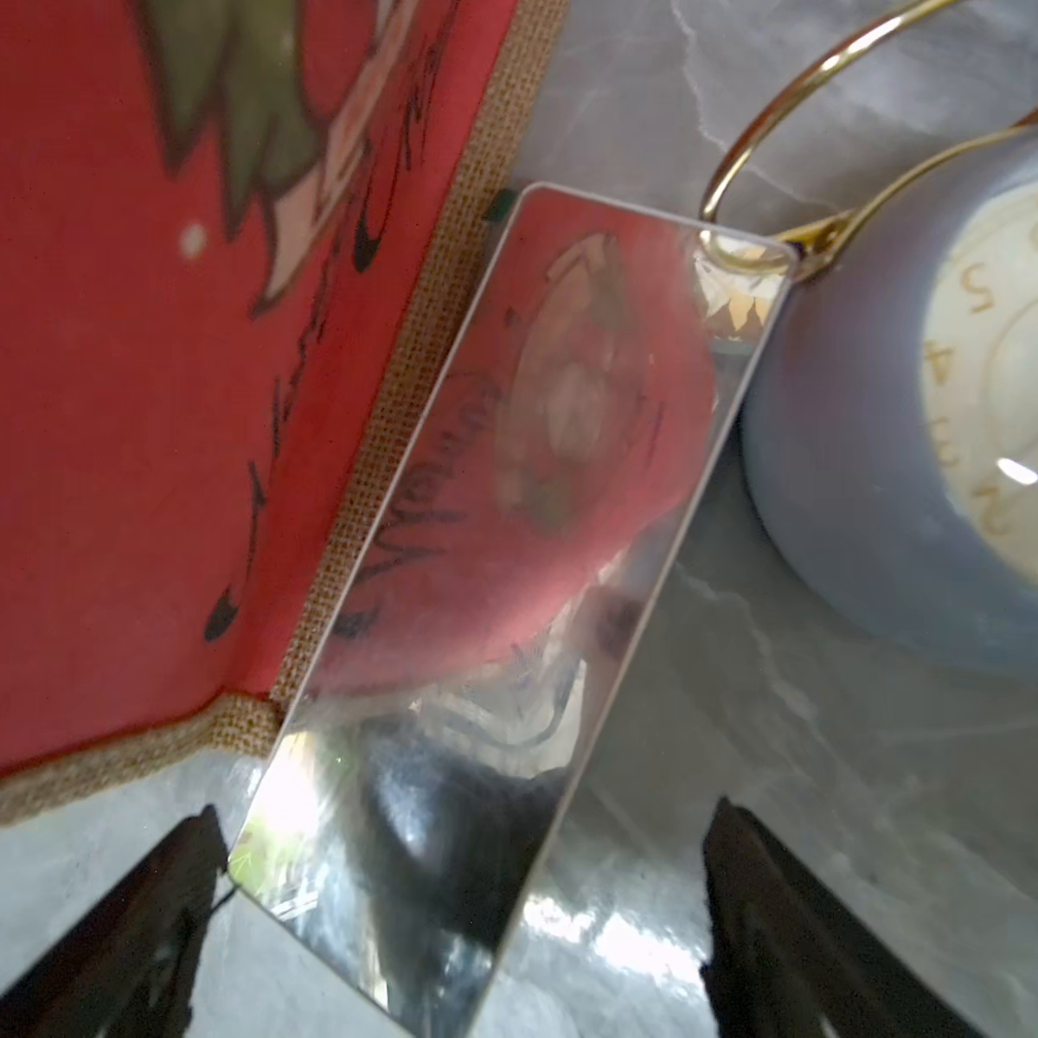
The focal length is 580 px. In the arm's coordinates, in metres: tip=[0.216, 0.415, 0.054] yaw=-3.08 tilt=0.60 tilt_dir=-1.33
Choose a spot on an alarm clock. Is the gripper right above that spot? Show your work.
Alarm clock: pixel (1015, 408)
Going straight down, the gripper lands at: (462, 814)
Gap right in the picture ≈ 0.090 m
Gap up in the picture ≈ 0.068 m
Picture right, in the arm's axes = (cos(yaw), sin(yaw)) = (cos(-3.08), sin(-3.08)) = (-0.998, -0.062)
Picture up, in the arm's axes = (-sin(yaw), cos(yaw)) = (0.062, -0.998)
Move = gap right × picture right + gap up × picture up = 0.090 × (-0.998, -0.062) + 0.068 × (0.062, -0.998) = (-0.086, -0.073) m
New position = tip + move = (0.216, 0.415) + (-0.086, -0.073) = (0.130, 0.342) m
Length of the move = √((-0.086)² + (-0.073)²) = 0.113 m
Lined up (within 0.02 m)? 0.113 ≥ 0.02, so no
